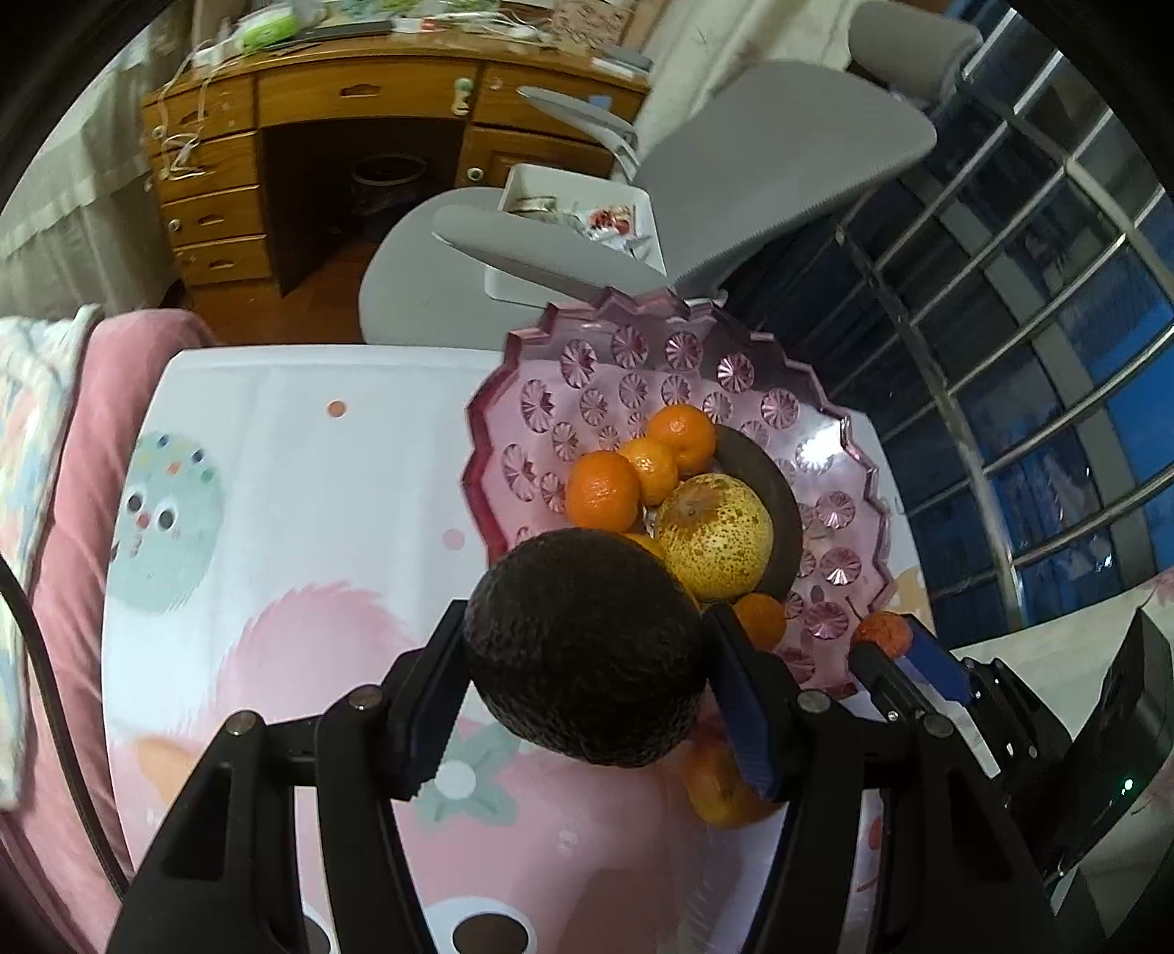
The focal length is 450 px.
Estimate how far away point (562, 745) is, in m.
0.09
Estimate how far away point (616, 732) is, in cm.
8.5
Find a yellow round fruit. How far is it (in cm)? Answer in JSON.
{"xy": [715, 531], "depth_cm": 21.6}
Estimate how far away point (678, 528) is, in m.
0.23
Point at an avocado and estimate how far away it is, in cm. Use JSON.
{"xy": [580, 630], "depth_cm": 8.2}
